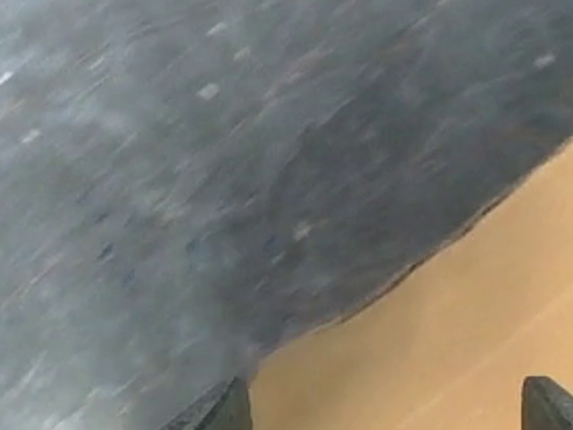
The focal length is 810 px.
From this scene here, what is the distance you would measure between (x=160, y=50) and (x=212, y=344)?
0.122 m

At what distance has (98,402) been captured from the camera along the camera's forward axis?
331mm

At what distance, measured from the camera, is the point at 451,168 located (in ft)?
1.169

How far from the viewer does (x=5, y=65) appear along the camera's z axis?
33.8cm

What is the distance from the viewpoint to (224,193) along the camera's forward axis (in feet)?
1.128

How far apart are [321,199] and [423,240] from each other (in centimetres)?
4.8

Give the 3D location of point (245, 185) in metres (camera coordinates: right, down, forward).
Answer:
(-0.017, -0.012, 0.345)

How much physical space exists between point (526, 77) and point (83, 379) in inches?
9.14

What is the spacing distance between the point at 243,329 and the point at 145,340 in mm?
39

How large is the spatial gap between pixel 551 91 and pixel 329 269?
132 millimetres

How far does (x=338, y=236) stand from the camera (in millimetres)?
348

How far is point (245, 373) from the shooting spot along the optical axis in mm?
338

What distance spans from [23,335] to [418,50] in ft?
0.669

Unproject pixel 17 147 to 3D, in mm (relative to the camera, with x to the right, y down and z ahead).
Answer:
(-105, -26, 336)

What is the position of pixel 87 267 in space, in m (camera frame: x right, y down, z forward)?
(-0.079, 0.022, 0.335)

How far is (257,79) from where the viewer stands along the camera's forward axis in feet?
1.146

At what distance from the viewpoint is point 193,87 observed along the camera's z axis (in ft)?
1.135

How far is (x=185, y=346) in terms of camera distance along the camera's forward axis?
0.337 meters
